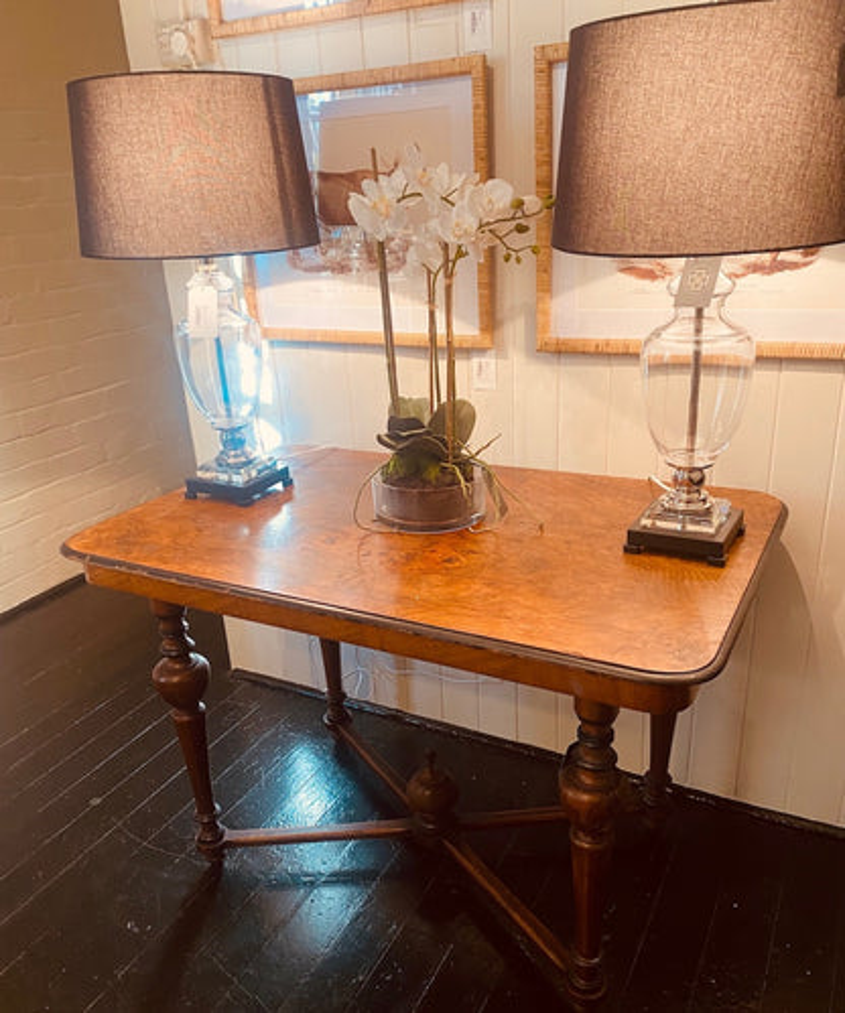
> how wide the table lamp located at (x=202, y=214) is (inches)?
16.5 inches
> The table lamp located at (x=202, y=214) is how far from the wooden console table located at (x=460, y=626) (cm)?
88.5 centimeters
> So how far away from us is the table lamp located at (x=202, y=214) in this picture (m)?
2.218 meters
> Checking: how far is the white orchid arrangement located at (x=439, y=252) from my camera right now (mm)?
2135 millimeters
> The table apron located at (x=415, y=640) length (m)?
0.948 meters
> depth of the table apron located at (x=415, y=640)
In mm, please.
1954 millimeters
